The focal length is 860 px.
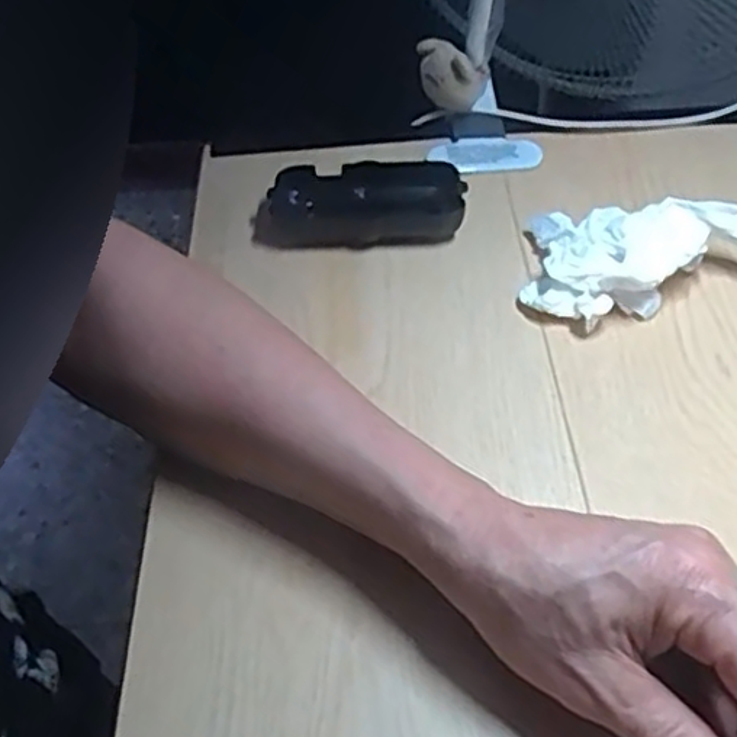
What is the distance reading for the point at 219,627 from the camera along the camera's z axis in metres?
0.347

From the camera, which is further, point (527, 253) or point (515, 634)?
point (527, 253)

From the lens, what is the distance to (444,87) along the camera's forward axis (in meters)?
0.545

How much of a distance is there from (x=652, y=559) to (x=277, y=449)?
5.78 inches

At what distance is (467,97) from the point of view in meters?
0.543

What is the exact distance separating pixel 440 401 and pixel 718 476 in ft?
0.426

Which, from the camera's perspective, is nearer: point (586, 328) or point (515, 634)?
point (515, 634)

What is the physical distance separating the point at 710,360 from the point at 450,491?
18.8 centimetres

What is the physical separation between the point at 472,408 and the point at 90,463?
1026 millimetres

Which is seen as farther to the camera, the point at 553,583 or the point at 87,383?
the point at 87,383

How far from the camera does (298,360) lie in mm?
369

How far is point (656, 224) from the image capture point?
1.515 ft

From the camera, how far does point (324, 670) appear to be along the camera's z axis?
0.338 metres

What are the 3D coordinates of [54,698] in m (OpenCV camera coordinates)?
(-0.162, 0.170, 0.441)

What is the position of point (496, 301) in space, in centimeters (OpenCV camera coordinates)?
(7.0, -3.7, 47.3)

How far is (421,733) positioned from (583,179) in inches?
13.69

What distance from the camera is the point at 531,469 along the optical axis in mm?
399

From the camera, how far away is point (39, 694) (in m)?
0.431

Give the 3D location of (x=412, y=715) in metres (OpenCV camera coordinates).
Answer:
(0.017, 0.131, 0.327)

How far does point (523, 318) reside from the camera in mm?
462

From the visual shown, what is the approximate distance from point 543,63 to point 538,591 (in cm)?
65.6

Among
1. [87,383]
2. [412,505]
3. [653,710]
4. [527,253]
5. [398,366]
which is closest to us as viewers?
[653,710]

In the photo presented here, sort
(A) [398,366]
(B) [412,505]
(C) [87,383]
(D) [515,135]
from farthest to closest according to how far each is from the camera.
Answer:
(D) [515,135]
(A) [398,366]
(C) [87,383]
(B) [412,505]
